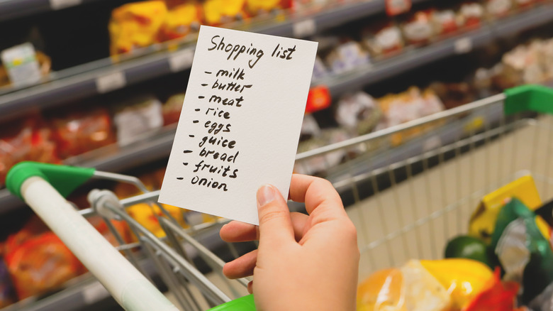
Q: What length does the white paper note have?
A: roughly 6.3in
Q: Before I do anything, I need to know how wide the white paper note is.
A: roughly 4.0in
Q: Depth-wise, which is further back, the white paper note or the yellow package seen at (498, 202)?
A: the yellow package
